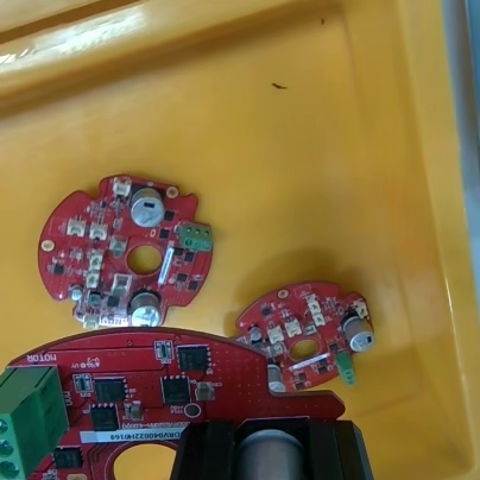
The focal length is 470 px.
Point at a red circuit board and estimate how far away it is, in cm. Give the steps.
Position in the image: (88, 252)
Opposite edges: (38, 256), (211, 244)
Apparent span = sqrt((211 - 38)^2 + (256 - 244)^2) = 173 px
Actual span ≈ 9.0 cm
Depth = focal length * actual span / apparent span = 470 * 9.0 / 173 = 24.5 cm
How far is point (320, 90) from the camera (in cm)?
24.8
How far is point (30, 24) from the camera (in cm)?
16.3
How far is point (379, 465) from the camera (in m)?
0.30
